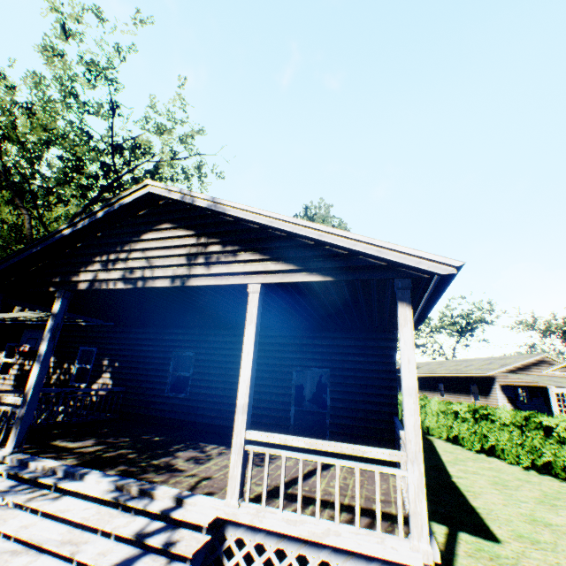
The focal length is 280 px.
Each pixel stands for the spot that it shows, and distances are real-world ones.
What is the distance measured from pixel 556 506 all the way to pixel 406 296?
30.3 ft

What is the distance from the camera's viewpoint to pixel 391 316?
6844mm

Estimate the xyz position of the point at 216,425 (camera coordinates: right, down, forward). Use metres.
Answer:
(-2.27, 4.86, 9.62)

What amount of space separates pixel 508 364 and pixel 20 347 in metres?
35.3

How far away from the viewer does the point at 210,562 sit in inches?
159

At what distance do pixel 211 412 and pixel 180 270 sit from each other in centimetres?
623

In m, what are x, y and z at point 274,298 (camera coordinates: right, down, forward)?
(-0.18, 0.33, 6.05)

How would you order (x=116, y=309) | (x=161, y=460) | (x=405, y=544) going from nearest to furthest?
(x=405, y=544), (x=161, y=460), (x=116, y=309)

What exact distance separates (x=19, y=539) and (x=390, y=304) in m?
7.16

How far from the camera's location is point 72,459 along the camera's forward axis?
5.86 metres

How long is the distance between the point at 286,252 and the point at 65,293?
5501 millimetres

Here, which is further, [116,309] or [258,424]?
[258,424]

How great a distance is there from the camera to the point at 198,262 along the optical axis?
18.9 ft

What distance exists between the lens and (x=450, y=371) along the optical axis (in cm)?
2994

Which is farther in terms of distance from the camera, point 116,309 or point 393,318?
point 116,309

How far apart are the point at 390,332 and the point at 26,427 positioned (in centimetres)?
934

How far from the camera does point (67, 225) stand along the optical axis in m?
6.49

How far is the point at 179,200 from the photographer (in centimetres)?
578

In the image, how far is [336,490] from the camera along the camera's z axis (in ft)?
12.6

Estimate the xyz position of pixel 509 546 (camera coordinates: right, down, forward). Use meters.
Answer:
(4.57, 5.32, 5.70)

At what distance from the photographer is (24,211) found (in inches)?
787

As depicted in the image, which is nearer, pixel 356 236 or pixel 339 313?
pixel 356 236

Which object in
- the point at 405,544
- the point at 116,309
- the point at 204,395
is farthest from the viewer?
the point at 204,395
